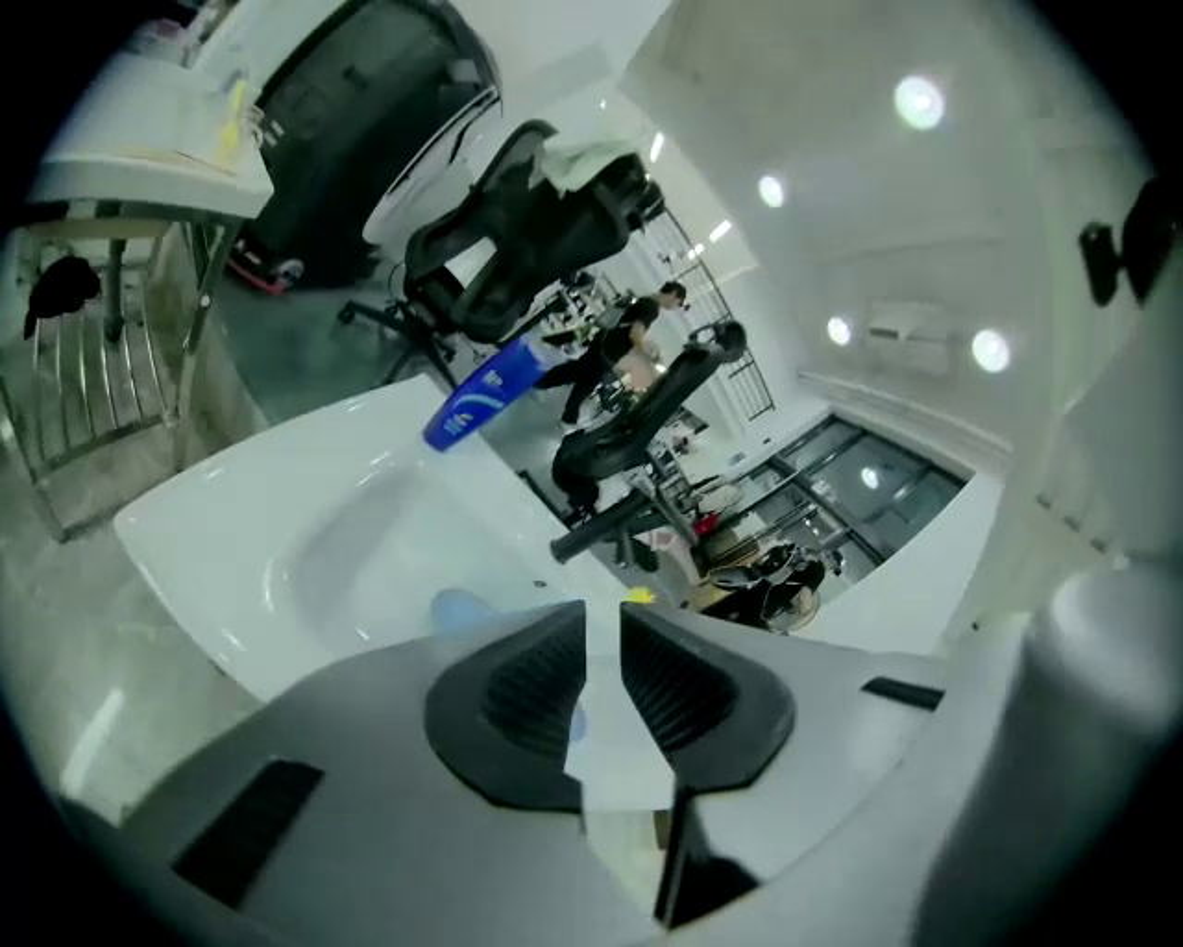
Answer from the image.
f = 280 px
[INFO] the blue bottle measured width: 51 mm
